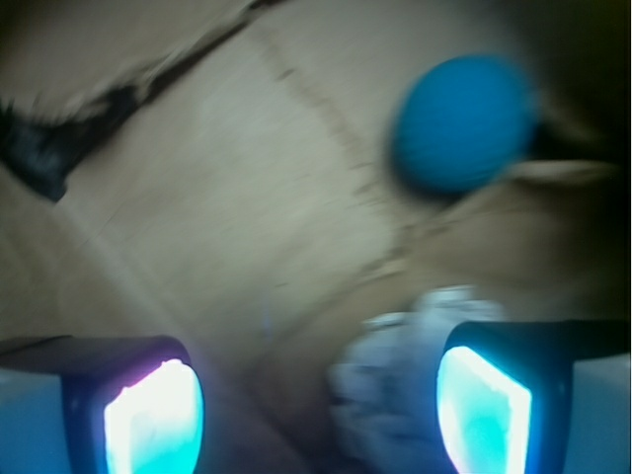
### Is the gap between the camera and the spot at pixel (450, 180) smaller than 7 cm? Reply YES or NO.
NO

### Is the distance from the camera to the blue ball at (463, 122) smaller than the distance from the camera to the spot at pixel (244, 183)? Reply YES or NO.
YES

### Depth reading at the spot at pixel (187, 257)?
Along the camera's viewing axis, the spot at pixel (187, 257) is 12.3 cm out.

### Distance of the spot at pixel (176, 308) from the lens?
Along the camera's viewing axis, the spot at pixel (176, 308) is 12.3 cm out.

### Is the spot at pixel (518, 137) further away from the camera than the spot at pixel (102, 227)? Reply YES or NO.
NO

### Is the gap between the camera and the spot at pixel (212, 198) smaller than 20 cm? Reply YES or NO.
YES

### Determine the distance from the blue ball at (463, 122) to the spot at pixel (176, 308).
The real-world distance between the blue ball at (463, 122) and the spot at pixel (176, 308) is approximately 11.5 cm.

